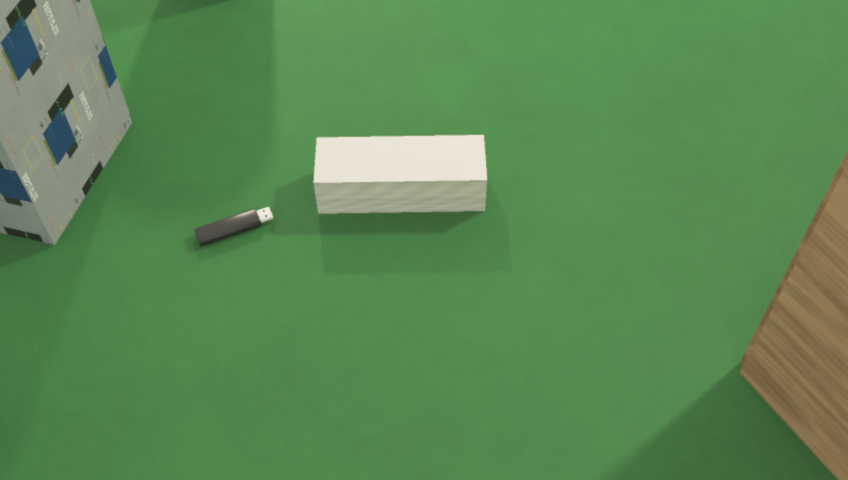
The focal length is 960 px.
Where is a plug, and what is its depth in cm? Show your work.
Location: (232, 226)
Edges: (197, 237), (271, 213)
Span in the image = √((271 - 197)² + (237 - 213)²) = 78 px
True span ≈ 4.0 cm
Distance = focal length · true span / span in the image = 960 · 4.0 / 78 = 49.2 cm
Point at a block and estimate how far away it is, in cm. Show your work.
Location: (400, 174)
Edges: (314, 175), (486, 172)
Span in the image = √((486 - 314)² + (175 - 172)²) = 172 px
True span ≈ 8.7 cm
Distance = focal length · true span / span in the image = 960 · 8.7 / 172 = 48.6 cm
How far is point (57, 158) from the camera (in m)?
0.475
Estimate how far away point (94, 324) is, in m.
0.460
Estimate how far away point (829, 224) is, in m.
0.348
